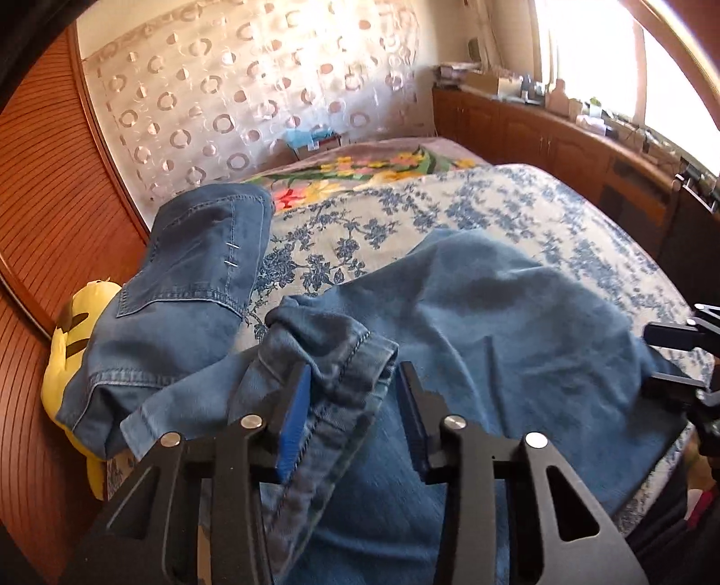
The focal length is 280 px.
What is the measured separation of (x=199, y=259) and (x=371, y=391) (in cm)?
17.0

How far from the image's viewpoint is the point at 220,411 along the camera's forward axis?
11.5 cm

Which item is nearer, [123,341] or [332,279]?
[123,341]

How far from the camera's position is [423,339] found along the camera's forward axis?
0.490ft

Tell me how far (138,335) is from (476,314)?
0.213 metres

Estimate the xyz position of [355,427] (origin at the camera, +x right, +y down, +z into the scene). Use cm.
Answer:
(0.1, 5.2, 10.7)

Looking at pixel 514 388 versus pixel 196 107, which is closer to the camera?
pixel 514 388

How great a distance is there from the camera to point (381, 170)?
103.6 cm

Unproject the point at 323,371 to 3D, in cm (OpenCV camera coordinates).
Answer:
(-1.3, 2.9, 11.4)

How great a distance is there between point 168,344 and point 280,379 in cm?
9.0

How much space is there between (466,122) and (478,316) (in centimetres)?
189.0

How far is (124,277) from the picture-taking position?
0.711m

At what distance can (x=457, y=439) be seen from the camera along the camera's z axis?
2.63 inches

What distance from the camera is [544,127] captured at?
3.116ft

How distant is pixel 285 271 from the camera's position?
0.262 m

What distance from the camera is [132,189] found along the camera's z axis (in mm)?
1375

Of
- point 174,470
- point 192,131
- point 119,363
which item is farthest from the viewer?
point 192,131

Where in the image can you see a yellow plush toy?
(72,360)
